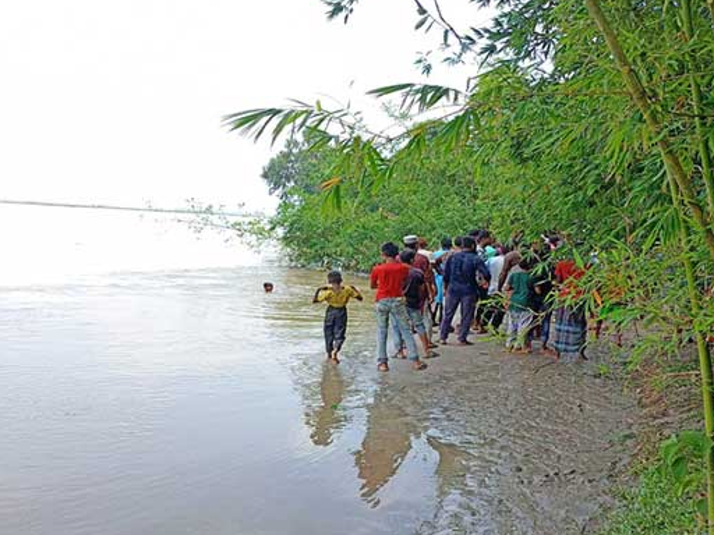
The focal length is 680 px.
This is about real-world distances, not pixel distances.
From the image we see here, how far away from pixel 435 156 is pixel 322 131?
0.62 meters

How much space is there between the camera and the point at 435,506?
428 centimetres

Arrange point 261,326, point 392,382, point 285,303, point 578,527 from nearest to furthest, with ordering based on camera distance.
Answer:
point 578,527
point 392,382
point 261,326
point 285,303

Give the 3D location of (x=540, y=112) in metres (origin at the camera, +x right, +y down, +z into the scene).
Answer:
(0.72, -0.62, 2.66)

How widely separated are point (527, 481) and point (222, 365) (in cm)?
489

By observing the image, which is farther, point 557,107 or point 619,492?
point 619,492

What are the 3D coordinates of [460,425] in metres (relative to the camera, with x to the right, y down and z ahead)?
(0.89, 1.36, 5.85)

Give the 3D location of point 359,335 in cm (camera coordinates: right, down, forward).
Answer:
(4, 106, 1074)

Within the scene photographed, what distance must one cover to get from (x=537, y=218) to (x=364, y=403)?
7.99 ft

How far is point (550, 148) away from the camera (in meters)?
3.77

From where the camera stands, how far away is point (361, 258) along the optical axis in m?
21.5

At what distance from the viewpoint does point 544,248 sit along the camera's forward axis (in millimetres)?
8358

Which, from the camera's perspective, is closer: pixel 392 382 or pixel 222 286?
pixel 392 382

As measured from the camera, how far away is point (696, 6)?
2.33 m

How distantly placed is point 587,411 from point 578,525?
96.8 inches

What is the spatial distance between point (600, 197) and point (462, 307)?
4.60 metres

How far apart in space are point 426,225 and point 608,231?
523 inches

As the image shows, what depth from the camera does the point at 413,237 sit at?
911 centimetres

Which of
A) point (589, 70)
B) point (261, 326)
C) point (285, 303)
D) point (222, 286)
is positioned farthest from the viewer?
point (222, 286)

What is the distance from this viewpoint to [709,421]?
215cm

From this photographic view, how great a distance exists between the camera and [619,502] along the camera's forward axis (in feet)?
13.4

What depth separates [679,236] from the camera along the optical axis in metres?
2.19

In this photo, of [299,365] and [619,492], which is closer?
[619,492]
